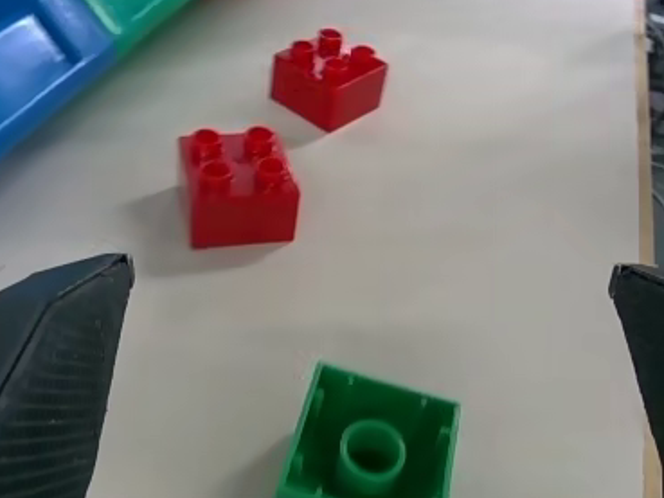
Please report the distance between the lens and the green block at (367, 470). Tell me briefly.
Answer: Approximately 5.9 in.
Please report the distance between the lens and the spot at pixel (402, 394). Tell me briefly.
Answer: Approximately 5.9 in.
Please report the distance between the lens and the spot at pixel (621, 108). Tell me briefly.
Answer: Approximately 11.5 in.
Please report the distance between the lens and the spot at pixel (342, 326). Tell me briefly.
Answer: Approximately 7.5 in.
